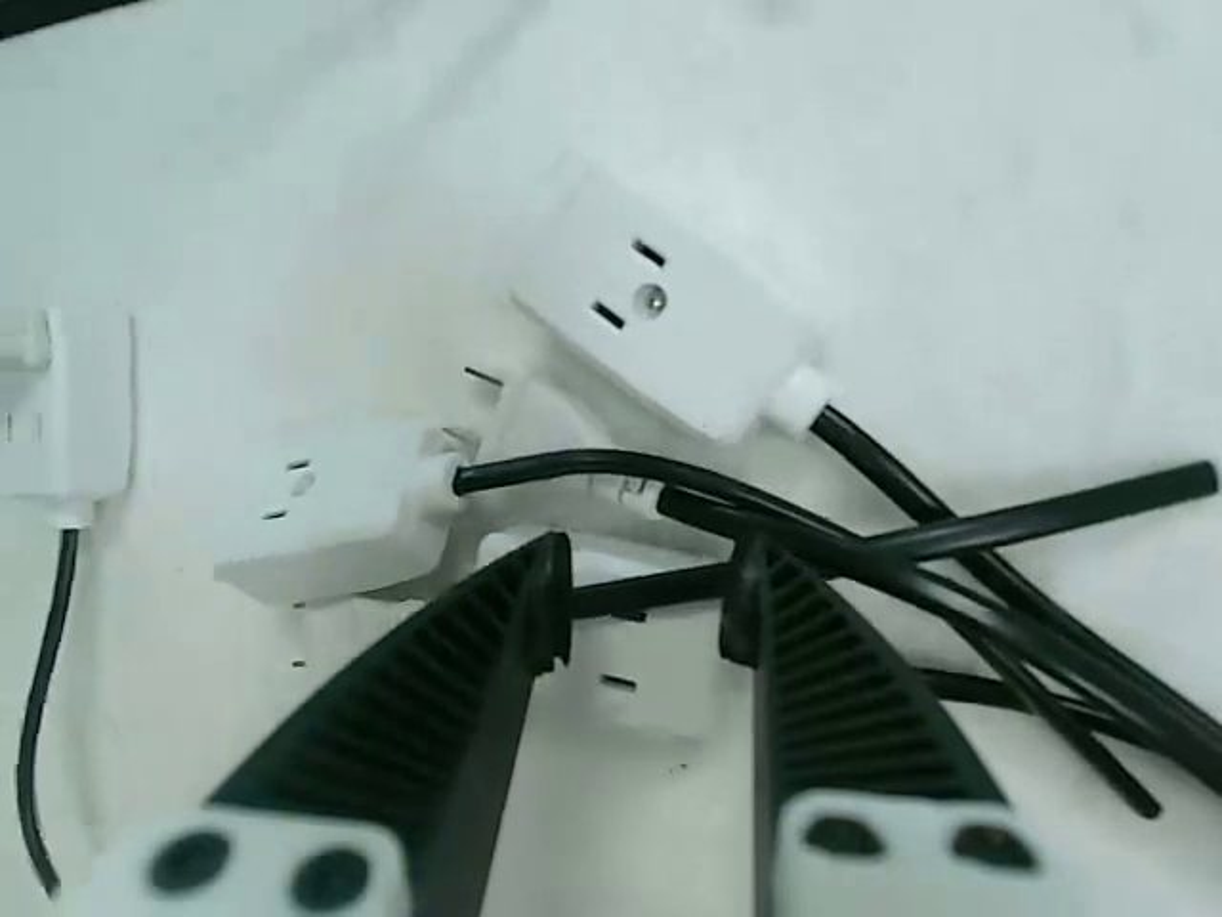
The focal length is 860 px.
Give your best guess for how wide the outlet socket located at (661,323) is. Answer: 2.5 centimeters.
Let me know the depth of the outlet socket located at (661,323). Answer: 13.6 centimeters.
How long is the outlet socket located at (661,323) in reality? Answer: 4.7 centimeters.
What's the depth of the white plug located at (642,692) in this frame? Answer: 14.1 centimeters.
